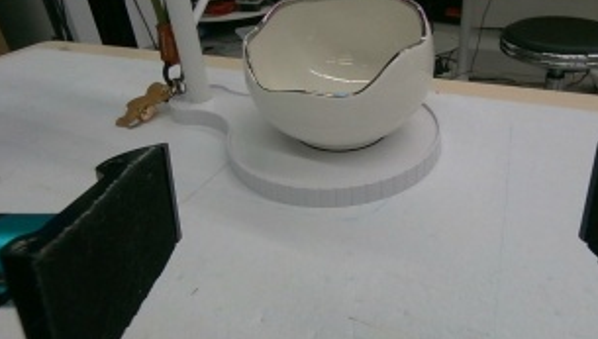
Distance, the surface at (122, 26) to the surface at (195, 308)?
1208 millimeters

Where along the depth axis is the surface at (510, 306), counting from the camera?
200 millimeters

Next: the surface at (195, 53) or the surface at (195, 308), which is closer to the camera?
The surface at (195, 308)

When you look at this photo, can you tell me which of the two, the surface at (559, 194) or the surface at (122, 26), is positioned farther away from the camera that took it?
The surface at (122, 26)

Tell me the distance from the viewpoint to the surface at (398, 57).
246 millimeters

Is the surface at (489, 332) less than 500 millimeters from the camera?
Yep

